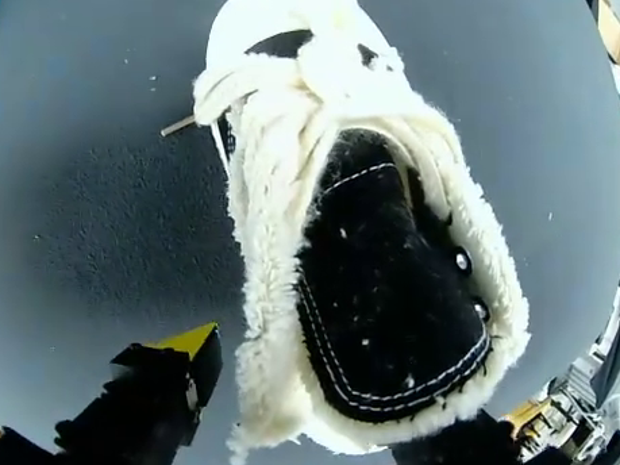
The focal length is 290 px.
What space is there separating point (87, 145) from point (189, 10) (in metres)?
0.103

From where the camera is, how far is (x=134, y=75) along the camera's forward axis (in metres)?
0.124

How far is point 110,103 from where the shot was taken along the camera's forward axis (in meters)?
0.124

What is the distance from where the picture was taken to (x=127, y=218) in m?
0.139

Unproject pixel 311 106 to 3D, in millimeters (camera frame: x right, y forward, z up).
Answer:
(1, 69, 33)

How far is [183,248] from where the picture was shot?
0.147 metres

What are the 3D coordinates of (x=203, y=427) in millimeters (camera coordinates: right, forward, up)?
(-78, 171, -152)

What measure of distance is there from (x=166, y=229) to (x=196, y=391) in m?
0.098

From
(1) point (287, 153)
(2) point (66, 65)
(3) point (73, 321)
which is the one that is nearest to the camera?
(1) point (287, 153)

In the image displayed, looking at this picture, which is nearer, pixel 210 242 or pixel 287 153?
pixel 287 153

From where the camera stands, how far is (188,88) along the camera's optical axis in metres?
0.131

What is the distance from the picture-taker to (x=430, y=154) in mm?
73

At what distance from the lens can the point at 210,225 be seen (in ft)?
0.482

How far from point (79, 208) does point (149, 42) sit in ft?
0.362

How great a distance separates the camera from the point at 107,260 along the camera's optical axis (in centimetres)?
14.1

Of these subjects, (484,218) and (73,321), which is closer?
(484,218)

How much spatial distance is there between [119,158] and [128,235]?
0.148 feet

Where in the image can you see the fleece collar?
[268, 248]
